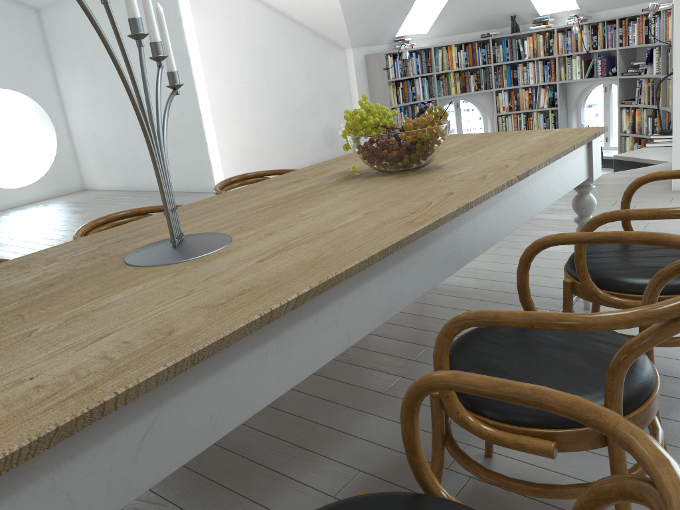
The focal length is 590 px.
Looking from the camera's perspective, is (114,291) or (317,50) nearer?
(114,291)

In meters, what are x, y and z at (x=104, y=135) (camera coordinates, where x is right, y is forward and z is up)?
(-3.30, 8.26, 1.43)

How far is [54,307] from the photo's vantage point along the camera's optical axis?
117 cm

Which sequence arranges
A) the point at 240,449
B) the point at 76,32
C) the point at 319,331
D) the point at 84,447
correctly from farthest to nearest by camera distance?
1. the point at 76,32
2. the point at 240,449
3. the point at 319,331
4. the point at 84,447

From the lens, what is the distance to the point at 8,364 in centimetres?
93

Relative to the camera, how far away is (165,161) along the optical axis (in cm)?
144

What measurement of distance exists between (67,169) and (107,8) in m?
8.46

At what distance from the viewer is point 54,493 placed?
766mm

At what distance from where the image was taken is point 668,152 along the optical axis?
562 cm

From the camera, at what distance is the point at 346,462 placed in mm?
1838

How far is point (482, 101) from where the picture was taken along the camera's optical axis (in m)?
9.52

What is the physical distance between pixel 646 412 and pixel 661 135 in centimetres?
563

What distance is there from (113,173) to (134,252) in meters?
7.51

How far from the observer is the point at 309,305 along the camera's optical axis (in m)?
1.13

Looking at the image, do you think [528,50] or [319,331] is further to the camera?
[528,50]

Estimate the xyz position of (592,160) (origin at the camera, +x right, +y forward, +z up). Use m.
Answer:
(1.02, 2.38, 0.31)

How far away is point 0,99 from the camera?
47.2 feet

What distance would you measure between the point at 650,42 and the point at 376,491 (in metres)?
7.48

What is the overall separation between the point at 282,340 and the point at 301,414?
1155mm

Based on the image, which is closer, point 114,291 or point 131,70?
point 114,291

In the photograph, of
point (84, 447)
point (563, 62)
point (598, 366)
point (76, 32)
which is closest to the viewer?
point (84, 447)

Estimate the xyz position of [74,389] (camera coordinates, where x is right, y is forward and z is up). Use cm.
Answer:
(-37, 81, -21)

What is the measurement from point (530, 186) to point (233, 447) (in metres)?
1.33
